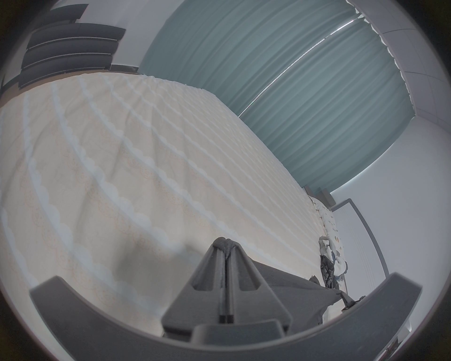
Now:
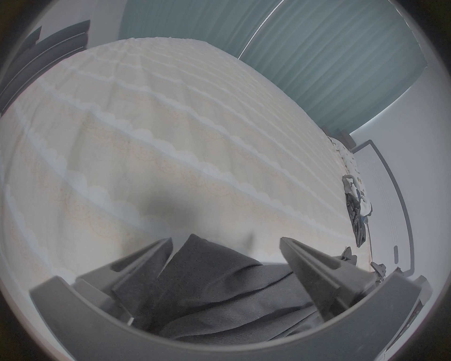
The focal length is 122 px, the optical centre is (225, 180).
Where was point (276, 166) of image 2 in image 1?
[252, 247]
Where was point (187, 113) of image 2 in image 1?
[183, 196]
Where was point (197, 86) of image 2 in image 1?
[197, 159]
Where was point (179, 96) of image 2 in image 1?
[179, 173]
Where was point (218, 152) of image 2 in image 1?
[204, 239]
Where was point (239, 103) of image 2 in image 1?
[230, 180]
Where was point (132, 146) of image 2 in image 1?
[133, 230]
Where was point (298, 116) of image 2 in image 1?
[283, 181]
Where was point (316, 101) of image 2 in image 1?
[302, 162]
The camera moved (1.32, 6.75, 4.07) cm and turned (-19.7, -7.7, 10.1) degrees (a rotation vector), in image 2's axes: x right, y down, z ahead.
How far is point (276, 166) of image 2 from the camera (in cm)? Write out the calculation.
Same point in image 1: (252, 247)
Lens distortion: too large to triangulate
Depth: about 21.5 cm
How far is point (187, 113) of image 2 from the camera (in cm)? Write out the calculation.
Same point in image 1: (183, 196)
Lens distortion: too large to triangulate
Depth: about 16.3 cm
